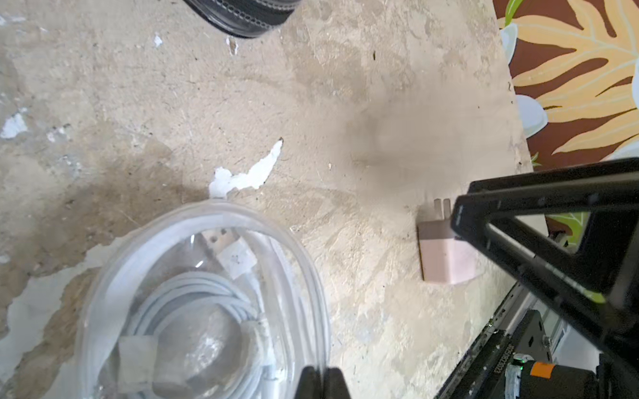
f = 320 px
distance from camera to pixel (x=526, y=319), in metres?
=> 0.345 metres
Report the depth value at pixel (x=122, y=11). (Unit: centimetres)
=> 14.0 centimetres
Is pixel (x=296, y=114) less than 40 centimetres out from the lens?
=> yep
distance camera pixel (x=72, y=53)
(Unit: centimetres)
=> 12.6 centimetres
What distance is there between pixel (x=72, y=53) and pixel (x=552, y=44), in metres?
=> 0.574 metres
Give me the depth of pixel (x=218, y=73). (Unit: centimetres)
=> 16.5 centimetres
